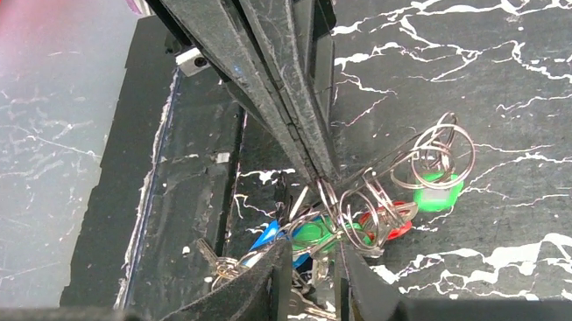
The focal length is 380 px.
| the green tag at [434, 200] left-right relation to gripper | right |
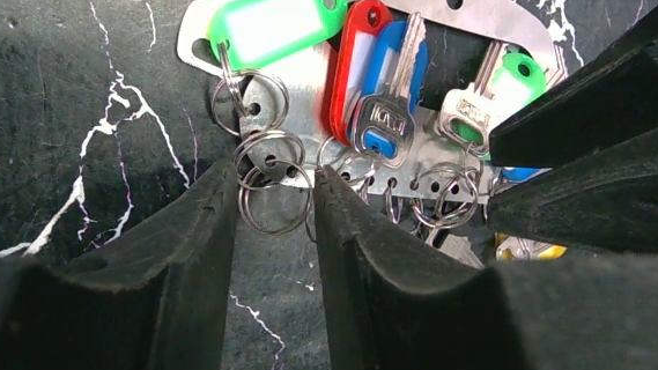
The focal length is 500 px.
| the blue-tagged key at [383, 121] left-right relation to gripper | right |
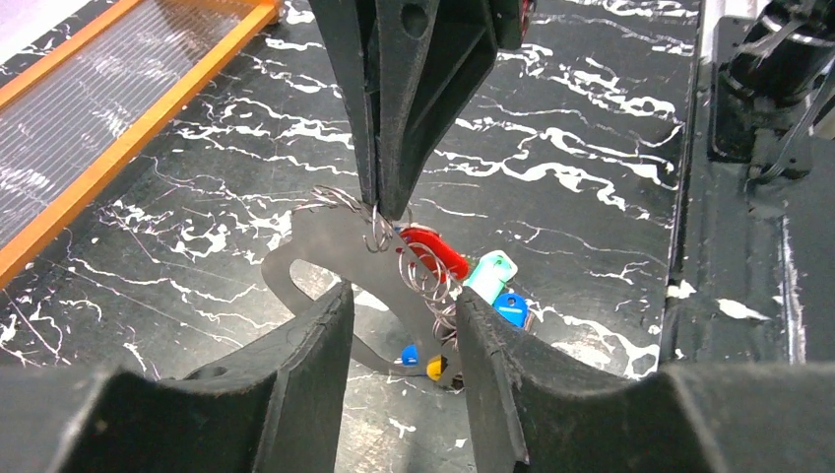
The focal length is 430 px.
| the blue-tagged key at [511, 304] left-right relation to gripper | right |
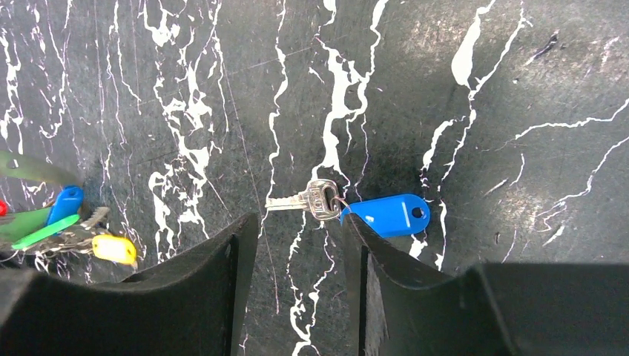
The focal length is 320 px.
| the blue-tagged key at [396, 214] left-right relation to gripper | right |
